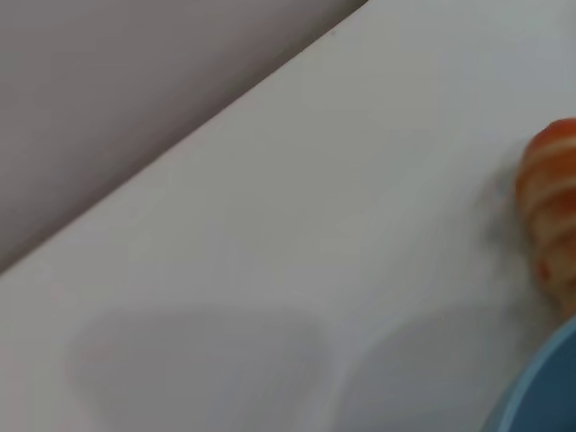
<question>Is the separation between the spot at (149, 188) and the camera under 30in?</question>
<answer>yes</answer>
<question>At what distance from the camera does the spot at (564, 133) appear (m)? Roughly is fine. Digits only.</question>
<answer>0.32</answer>
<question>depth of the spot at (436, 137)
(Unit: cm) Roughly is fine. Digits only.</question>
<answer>37</answer>
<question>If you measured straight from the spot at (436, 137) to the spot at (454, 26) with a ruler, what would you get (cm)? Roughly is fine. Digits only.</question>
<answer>8</answer>
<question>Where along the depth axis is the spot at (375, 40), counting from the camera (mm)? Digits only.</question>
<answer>401</answer>
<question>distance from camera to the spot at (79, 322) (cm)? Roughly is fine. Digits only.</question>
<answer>32</answer>
